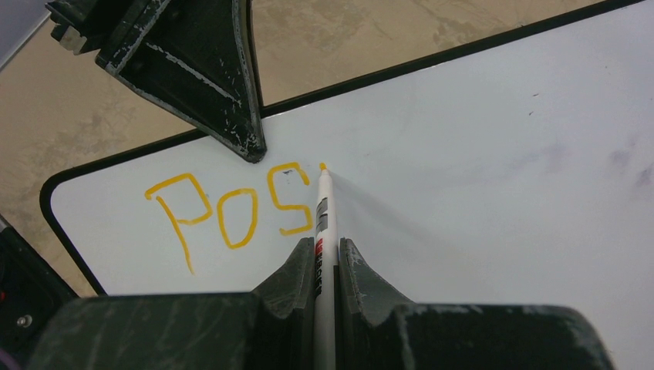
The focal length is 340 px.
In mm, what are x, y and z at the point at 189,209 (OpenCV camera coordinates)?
(-85, 12, 198)

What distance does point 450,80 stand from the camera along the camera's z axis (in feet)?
0.588

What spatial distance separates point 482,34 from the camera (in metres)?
0.392

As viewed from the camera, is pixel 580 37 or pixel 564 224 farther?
pixel 564 224

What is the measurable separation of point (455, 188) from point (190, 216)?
160 mm

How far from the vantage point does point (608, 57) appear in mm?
179

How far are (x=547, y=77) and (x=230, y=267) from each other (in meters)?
0.217

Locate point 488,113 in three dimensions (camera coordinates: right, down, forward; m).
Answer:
(0.087, -0.043, 0.186)

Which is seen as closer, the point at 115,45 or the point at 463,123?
the point at 115,45

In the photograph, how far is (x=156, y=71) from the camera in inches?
6.08

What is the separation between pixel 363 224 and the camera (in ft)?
0.679

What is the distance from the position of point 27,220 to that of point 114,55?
0.411m

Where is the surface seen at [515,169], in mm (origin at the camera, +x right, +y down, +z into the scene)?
(109, -12, 198)

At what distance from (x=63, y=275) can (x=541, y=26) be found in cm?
51.6

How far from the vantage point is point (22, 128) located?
44.7 centimetres

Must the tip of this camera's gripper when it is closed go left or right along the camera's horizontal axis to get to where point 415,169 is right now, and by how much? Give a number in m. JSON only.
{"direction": "right", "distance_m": 0.050}

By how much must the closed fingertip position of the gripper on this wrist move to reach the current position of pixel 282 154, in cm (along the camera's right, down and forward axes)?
(-2.6, -4.6, 4.1)

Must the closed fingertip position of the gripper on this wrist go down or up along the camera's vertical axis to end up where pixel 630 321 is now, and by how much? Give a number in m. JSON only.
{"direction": "down", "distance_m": 0.068}

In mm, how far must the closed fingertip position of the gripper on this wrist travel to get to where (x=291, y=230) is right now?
63

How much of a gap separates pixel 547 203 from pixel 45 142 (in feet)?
1.860

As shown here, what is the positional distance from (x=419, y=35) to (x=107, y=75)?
0.414 meters

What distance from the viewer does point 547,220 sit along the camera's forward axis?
0.210 m

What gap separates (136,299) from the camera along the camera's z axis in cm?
3.4

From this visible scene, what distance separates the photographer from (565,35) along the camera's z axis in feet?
0.572

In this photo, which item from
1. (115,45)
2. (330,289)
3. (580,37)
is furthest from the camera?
(580,37)

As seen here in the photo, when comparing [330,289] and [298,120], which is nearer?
[330,289]

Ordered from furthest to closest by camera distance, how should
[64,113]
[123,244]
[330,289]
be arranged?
[64,113]
[123,244]
[330,289]
